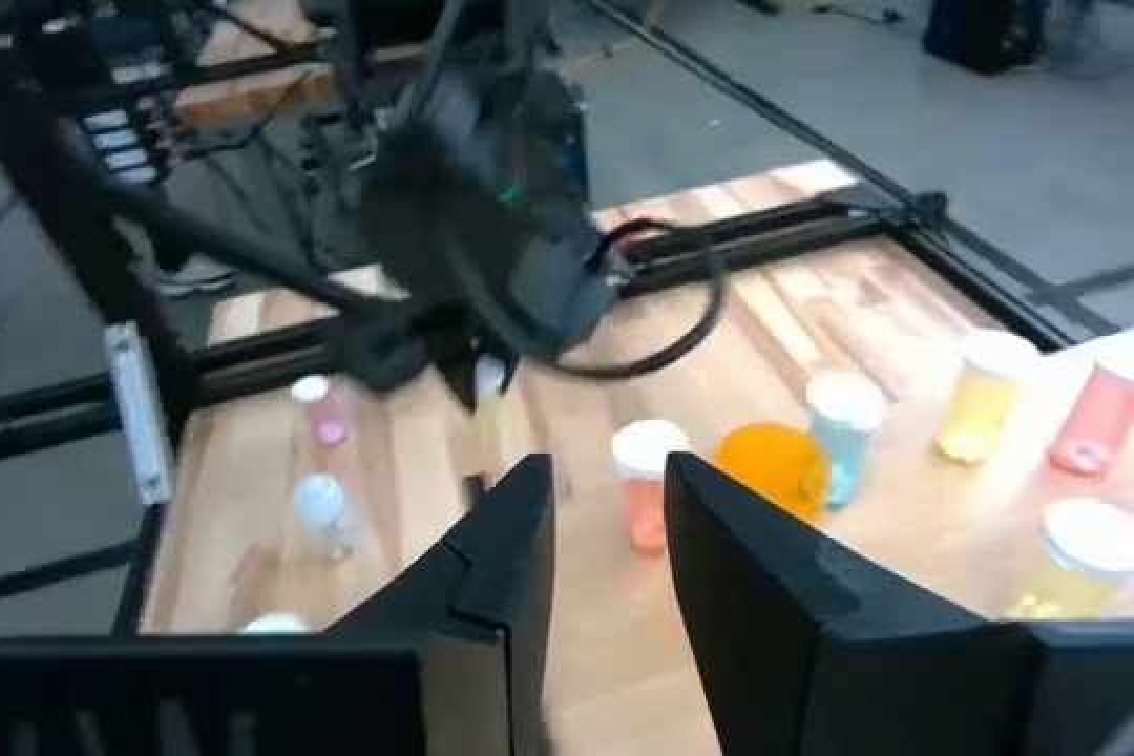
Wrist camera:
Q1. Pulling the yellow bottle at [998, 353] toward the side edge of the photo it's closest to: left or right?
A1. right

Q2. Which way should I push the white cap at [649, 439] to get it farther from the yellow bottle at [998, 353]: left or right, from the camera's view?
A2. left

